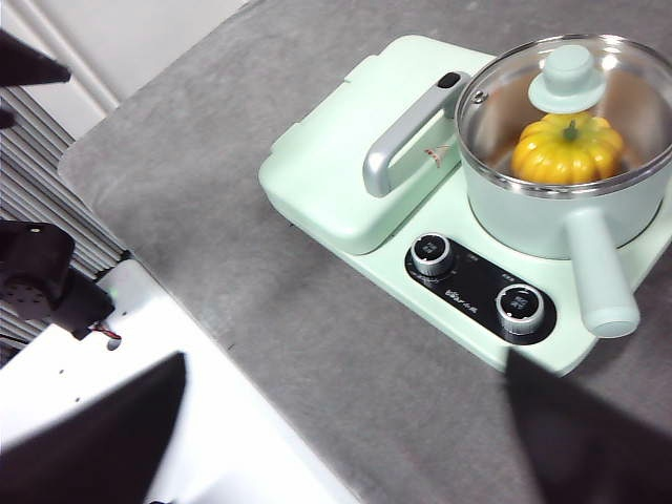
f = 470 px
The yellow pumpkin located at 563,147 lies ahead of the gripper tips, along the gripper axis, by 27 centimeters.
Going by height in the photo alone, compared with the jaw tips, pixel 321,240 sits higher.
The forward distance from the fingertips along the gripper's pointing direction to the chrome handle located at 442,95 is 34 centimeters.
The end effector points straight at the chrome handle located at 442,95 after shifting 9 centimeters to the right and 5 centimeters up.
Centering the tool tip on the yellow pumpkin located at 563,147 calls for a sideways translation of 17 centimeters to the right.
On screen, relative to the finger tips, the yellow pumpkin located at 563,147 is higher.
